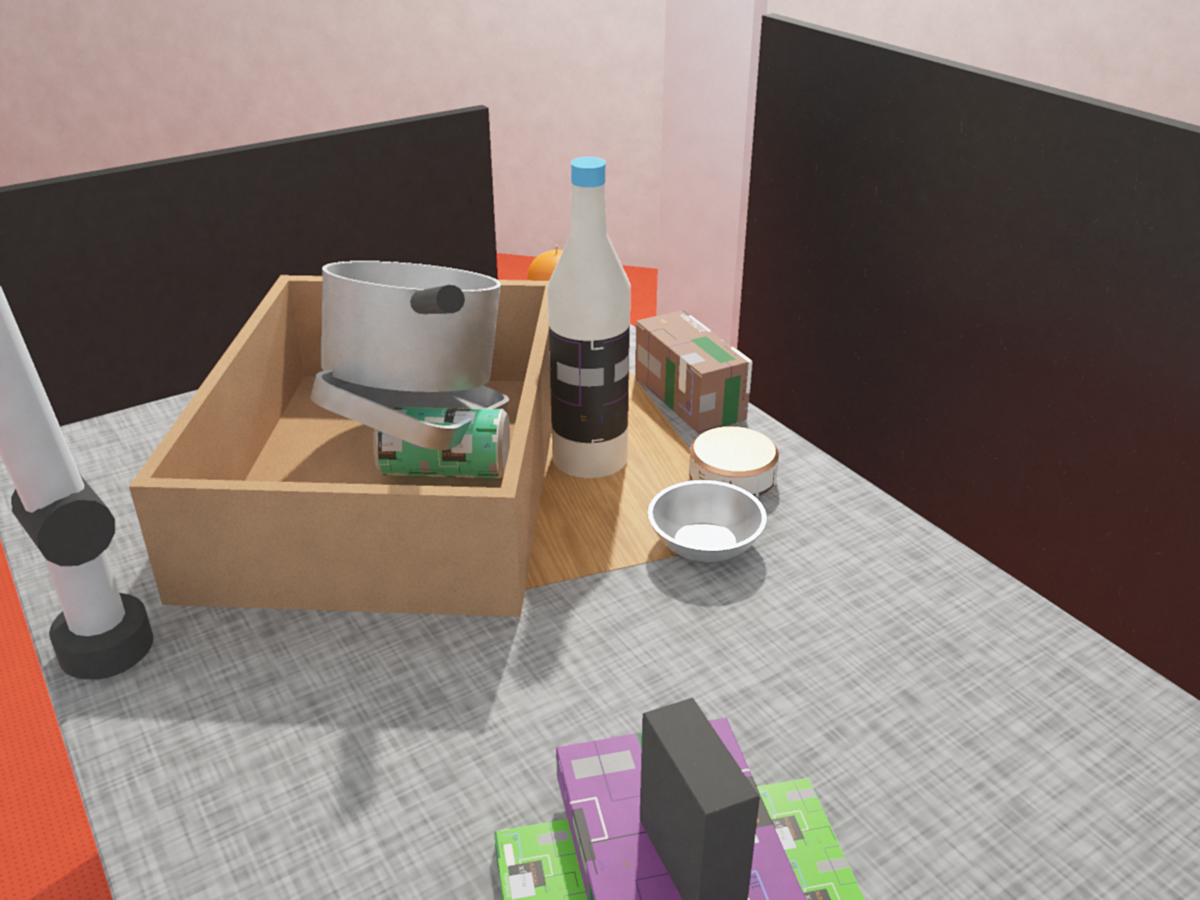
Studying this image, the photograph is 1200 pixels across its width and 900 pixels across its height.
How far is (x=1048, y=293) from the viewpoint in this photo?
1181mm

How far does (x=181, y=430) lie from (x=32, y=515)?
0.168m

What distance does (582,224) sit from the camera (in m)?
0.957

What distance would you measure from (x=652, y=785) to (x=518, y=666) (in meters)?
0.238

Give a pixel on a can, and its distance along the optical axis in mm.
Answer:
(735, 459), 1037 mm

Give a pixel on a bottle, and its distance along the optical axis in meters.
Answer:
(589, 337), 0.991 meters

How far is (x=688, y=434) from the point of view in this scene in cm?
114.2

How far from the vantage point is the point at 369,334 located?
1.001 m

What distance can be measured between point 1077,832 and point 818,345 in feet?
2.927

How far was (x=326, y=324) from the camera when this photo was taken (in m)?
1.036

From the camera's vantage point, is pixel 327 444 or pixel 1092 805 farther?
pixel 327 444

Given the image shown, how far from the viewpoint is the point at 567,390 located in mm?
1027

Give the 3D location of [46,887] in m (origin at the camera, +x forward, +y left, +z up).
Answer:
(1.715, 0.863, -0.682)

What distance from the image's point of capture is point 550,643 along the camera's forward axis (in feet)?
2.880

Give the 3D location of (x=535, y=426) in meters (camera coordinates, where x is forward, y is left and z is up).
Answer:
(0.979, 0.057, 0.021)

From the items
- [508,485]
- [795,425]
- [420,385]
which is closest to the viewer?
[508,485]

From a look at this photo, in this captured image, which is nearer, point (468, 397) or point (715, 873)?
point (715, 873)

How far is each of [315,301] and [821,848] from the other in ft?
2.567

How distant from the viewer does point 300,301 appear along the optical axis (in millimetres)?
1189
